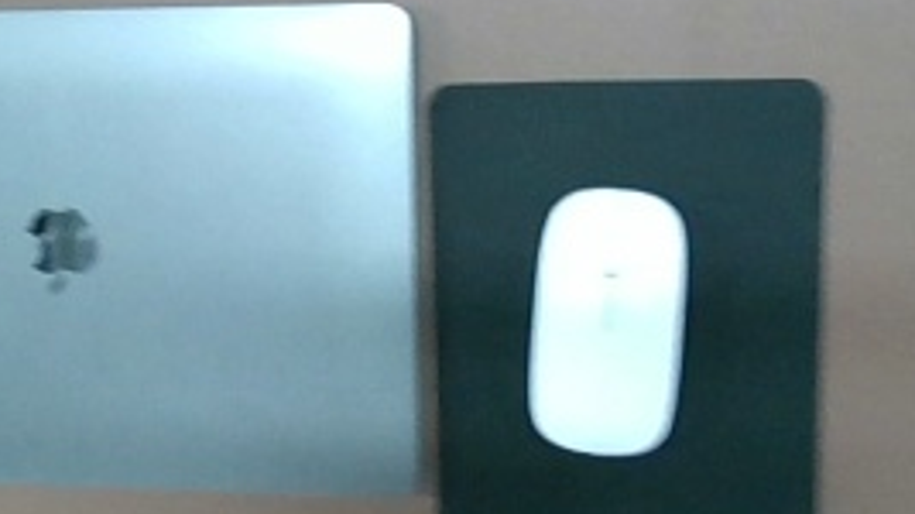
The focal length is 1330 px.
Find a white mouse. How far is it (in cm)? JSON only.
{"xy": [611, 320], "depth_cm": 55.5}
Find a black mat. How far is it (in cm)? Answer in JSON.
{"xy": [748, 169], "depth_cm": 54.1}
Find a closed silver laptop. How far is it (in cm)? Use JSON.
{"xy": [70, 245], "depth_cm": 57.1}
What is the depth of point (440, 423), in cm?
57.4
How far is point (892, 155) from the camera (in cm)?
53.3
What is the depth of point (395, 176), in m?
0.549
